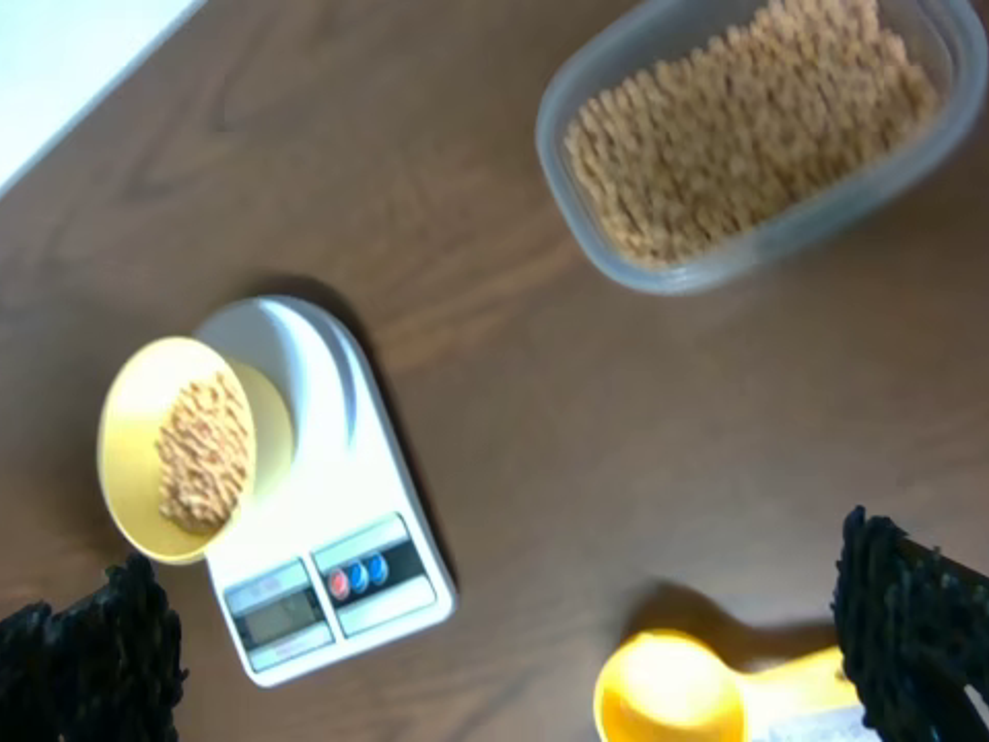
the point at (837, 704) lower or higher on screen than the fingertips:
lower
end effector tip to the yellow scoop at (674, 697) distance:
25.4 centimetres
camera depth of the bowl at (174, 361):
38.6 centimetres
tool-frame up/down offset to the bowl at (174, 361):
8.5 centimetres down
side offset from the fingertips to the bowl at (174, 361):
18.0 centimetres left
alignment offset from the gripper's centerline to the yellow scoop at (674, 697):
8.7 centimetres right, 19.1 centimetres down
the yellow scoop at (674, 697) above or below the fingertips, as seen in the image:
below
